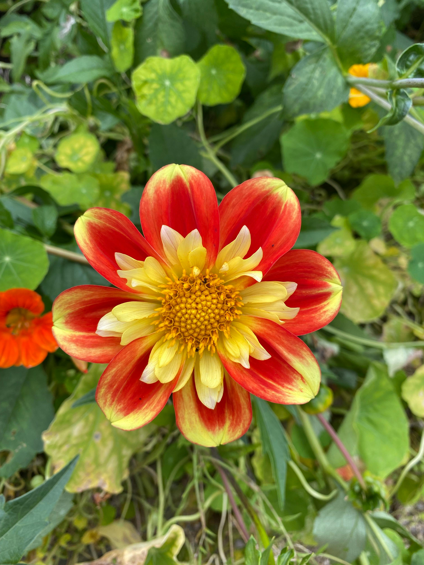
> Based on this photo, what's the distance between the dark green leaf at pixel [273, 445] and the green leaf at pixel [92, 441]?
A: 0.088 meters
B: 0.139 meters
A
> depth from camera for the red outer petal at pixel [280, 368]
A: 0.048 meters
B: 0.264 meters
C: 0.085 meters
D: 0.150 meters
D
> At what distance from the camera does the yellow disc floret appear?
A: 0.156 meters
B: 0.234 meters
A
> Please report the distance between the lens and the yellow-tipped red petal at pixel [180, 207].
A: 0.024 meters
B: 0.082 meters
C: 0.044 meters
D: 0.150 meters
D
